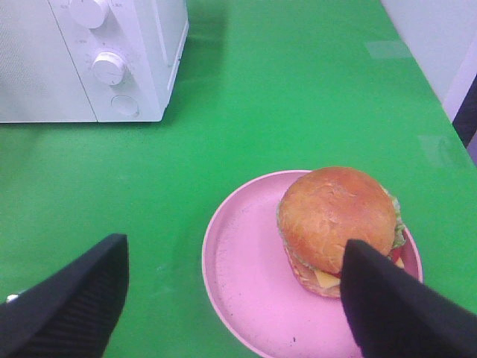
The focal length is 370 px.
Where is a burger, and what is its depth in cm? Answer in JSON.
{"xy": [339, 227], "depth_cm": 30.2}
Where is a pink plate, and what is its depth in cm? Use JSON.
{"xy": [238, 277], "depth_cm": 36.9}
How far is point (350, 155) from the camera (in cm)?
48.8
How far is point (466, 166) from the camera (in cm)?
46.8
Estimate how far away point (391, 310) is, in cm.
9.5
